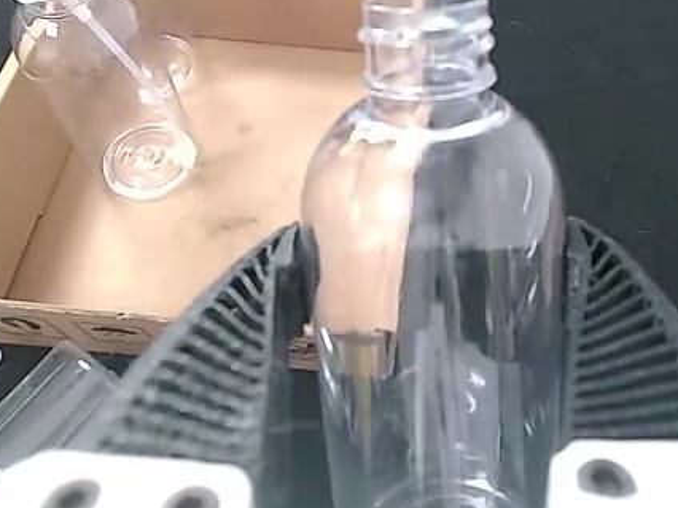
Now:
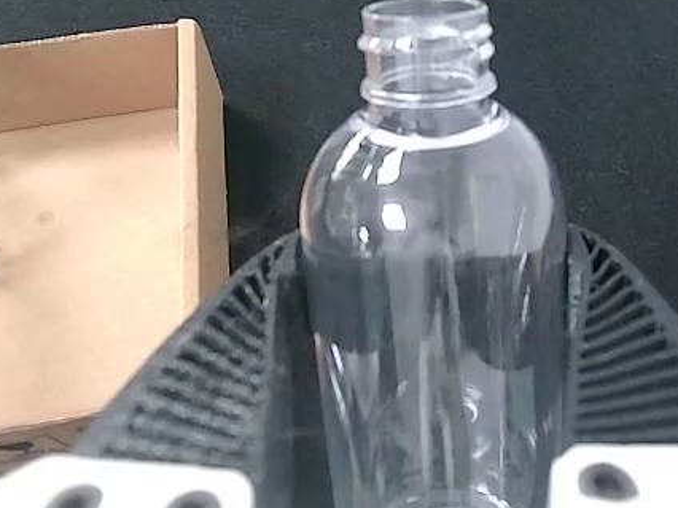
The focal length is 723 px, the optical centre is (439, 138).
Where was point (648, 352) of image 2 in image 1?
on the gripper
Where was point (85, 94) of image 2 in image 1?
[299, 22]
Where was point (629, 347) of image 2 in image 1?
on the gripper
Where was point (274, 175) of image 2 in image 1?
hidden
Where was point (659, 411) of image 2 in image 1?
on the gripper
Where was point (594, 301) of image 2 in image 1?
on the gripper
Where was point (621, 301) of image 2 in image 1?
on the gripper
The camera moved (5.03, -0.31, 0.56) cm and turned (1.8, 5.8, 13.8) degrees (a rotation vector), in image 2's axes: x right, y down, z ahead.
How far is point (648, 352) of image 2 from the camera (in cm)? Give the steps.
Same point in image 1: it moves with the camera, so can't triangulate
Depth by eye ≈ 9.6 cm
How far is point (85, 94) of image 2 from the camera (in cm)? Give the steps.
Same point in image 1: (299, 22)
Lens distortion: small
Without the rotation = (299, 22) rotated by (-1.8, -5.8, -13.8) degrees = (201, 89)
Disparity in x = 201 - 85 = 116 px
Pixels from centre = 201 - 439 = -238 px
Depth = (focal length * move right - pixels from centre * move ahead) / disparity = (723 * 5.03 - (-238) * 0.56) / 116 = (3636.69 - (-133.28)) / 116 = 3769.97 / 116 = 32.5 cm
